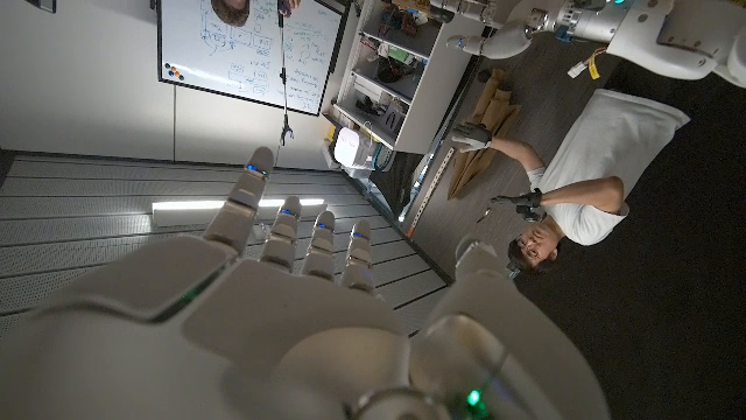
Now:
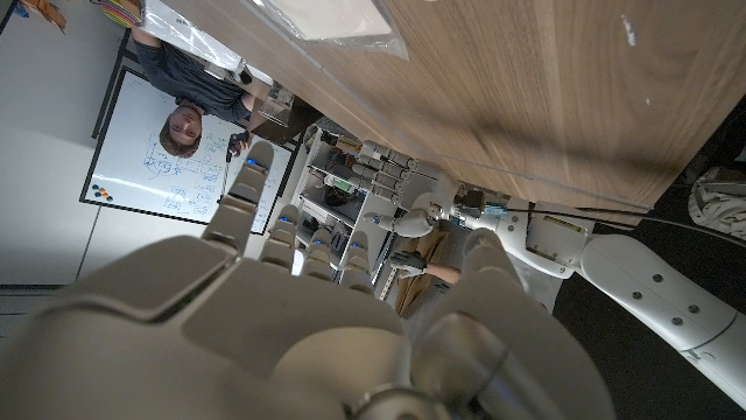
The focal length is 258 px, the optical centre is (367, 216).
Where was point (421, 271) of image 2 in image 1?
[484, 144]
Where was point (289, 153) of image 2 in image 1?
[339, 16]
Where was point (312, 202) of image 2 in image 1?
[366, 78]
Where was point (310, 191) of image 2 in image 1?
[362, 66]
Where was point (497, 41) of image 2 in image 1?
out of view
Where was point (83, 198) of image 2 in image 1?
[160, 78]
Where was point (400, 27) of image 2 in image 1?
out of view
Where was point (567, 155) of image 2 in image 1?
out of view
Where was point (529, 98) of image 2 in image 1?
out of view
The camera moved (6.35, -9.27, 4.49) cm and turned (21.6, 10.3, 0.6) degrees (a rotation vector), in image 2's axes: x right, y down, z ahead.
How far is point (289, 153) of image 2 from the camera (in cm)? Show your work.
Same point in image 1: (339, 16)
Lens distortion: small, but non-square pixels can throw off triangulation
Estimated depth: about 232.5 cm
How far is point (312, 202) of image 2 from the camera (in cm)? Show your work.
Same point in image 1: (366, 78)
Lens distortion: small, but non-square pixels can throw off triangulation
Estimated depth: about 248.7 cm
